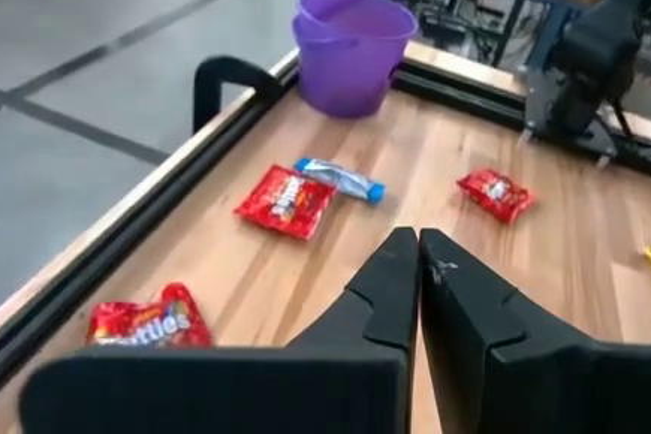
For the red candy packet @ (289, 199), the width is 2.6 inches.
